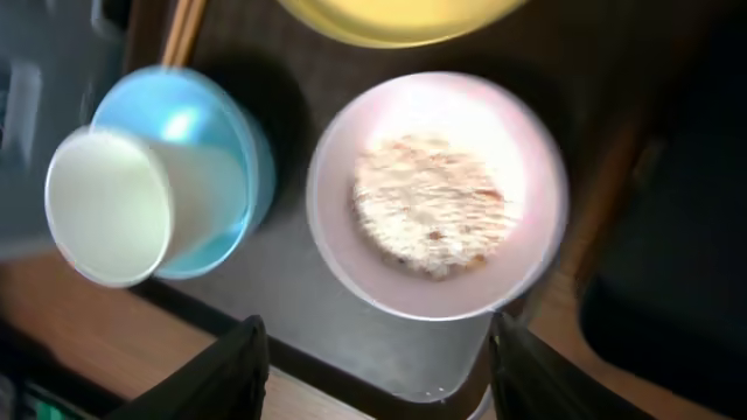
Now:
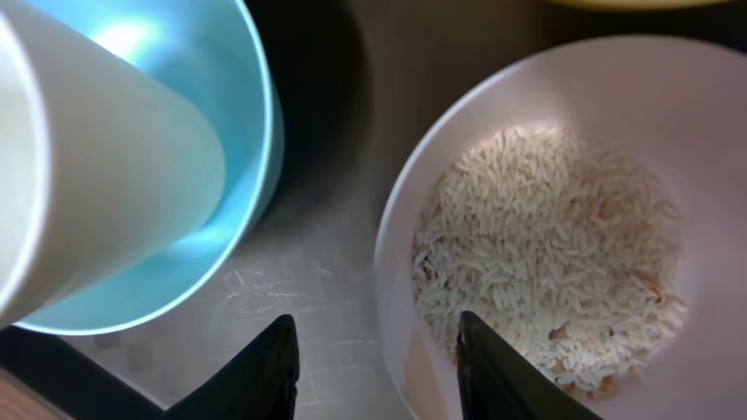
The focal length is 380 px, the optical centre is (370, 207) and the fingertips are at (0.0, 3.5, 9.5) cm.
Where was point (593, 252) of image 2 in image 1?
[444, 185]
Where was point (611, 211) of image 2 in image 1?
[454, 159]
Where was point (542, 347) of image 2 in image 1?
[427, 244]
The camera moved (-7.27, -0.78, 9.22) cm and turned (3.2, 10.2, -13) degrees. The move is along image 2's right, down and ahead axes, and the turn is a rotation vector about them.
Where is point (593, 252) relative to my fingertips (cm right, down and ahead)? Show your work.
Match in image 1: (444, 185)
Lens distortion: small
Without the rotation = (444, 185) rotated by (-3.2, -10.2, 13) degrees = (377, 216)
Shift in x = 377 − 593 = -216 px
Pixels from centre = 377 − 370 = 7 px
Depth = (focal length × move right − pixels from centre × move ahead) ÷ shift = (380 × (-7.27) − 7 × 9.22) ÷ (-216) = (-2762.6 − 64.54) ÷ (-216) = -2827.14 ÷ (-216) = 13.1 cm
Right of the camera = (x − centre x) × depth ÷ focal length = (593 − 370) × 13.1 ÷ 380 = 7.7 cm
Down from the camera = (y − centre y) × depth ÷ focal length = (252 − 207) × 13.1 ÷ 380 = 1.6 cm
Offset = (right, down, depth) − fingertips = (7.7, 1.6, 13.1) − (0.0, 3.5, 9.5) = (7.7, -1.9, 3.6) cm
If I closed now, would that point be between the fingertips? no
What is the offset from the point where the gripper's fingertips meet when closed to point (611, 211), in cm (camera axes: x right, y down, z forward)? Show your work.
Match in image 1: (454, 159)
Lens distortion: small
Without the rotation = (454, 159) rotated by (-3.2, -10.2, 13) degrees = (391, 193)
Shift in x = 391 − 611 = -220 px
Pixels from centre = 391 − 370 = 21 px
Depth = (focal length × move right − pixels from centre × move ahead) ÷ shift = (380 × (-7.27) − 21 × 9.22) ÷ (-220) = (-2762.6 − 193.62) ÷ (-220) = -2956.22 ÷ (-220) = 13.4 cm
Right of the camera = (x − centre x) × depth ÷ focal length = (611 − 370) × 13.4 ÷ 380 = 8.5 cm
Down from the camera = (y − centre y) × depth ÷ focal length = (211 − 207) × 13.4 ÷ 380 = 0.1 cm
Offset = (right, down, depth) − fingertips = (8.5, 0.1, 13.4) − (0.0, 3.5, 9.5) = (8.5, -3.4, 3.9) cm
If I closed now, would that point be between the fingertips? no
